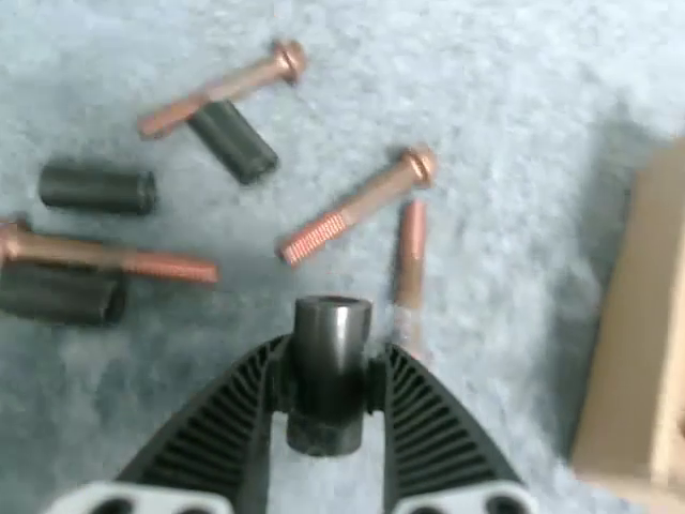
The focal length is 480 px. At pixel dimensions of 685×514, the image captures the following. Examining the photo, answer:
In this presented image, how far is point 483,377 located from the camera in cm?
17.8

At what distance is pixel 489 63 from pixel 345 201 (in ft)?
0.36

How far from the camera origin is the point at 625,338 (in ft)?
0.57

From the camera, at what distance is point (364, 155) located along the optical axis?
0.668ft

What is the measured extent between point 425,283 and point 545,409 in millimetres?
63

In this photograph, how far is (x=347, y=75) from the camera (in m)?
0.22

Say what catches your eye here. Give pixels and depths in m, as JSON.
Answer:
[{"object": "sleeve", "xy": [331, 321], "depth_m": 0.106}, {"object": "bolt", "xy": [358, 205], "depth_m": 0.184}]

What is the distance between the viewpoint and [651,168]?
0.22 m

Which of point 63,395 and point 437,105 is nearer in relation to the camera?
point 63,395

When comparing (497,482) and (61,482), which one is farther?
(61,482)

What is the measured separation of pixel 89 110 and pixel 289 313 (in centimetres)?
11.1

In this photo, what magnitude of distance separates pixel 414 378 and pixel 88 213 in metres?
0.13

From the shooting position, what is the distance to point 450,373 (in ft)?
0.58

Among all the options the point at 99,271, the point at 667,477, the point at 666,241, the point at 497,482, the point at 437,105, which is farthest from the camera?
the point at 437,105

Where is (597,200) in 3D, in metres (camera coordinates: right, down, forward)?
(0.109, -0.026, 0.218)

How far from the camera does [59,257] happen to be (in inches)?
6.13

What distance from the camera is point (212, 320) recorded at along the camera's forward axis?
0.17 m

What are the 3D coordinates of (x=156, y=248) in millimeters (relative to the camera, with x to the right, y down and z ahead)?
(-71, -3, 172)
